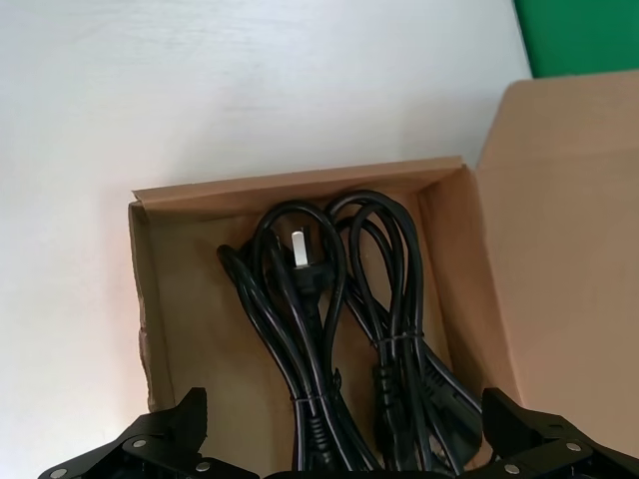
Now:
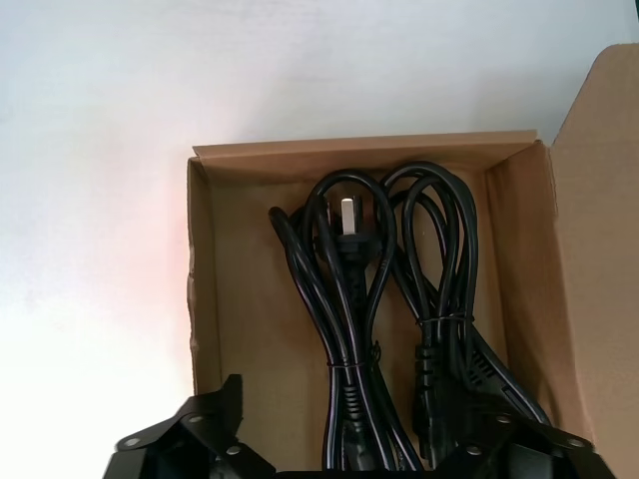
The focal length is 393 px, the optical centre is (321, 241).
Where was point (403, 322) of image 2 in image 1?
[357, 344]
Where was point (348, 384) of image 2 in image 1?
[313, 416]
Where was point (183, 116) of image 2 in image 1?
[109, 152]
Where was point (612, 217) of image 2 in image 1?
[530, 230]
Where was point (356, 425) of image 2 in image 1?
[325, 456]
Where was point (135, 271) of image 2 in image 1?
[67, 328]
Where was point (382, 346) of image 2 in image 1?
[340, 371]
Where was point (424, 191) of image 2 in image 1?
[368, 217]
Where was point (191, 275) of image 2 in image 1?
[143, 330]
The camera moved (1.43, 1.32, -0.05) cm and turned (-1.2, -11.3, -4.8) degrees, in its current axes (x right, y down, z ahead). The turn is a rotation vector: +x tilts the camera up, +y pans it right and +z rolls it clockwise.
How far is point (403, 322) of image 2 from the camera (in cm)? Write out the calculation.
Same point in image 1: (357, 344)
Lens distortion: small
With the camera's turn undone = (357, 344) rotated by (1.2, 11.3, 4.8) degrees = (428, 345)
Disparity in x = 428 - 403 = 25 px
Pixels from centre = 428 - 321 = 107 px
Depth = (focal length · move right - pixels from centre · move ahead) / disparity = (393 · 1.43 - 107 · (-0.05)) / 25 = (561.99 - (-5.35)) / 25 = 567.34 / 25 = 22.7 cm
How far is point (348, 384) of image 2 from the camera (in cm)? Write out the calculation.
Same point in image 1: (313, 416)
Lens distortion: small
With the camera's turn undone = (313, 416) rotated by (1.2, 11.3, 4.8) degrees = (376, 410)
Disparity in x = 376 - 348 = 28 px
Pixels from centre = 376 - 321 = 55 px
Depth = (focal length · move right - pixels from centre · move ahead) / disparity = (393 · 1.43 - 55 · (-0.05)) / 28 = (561.99 - (-2.75)) / 28 = 564.74 / 28 = 20.2 cm
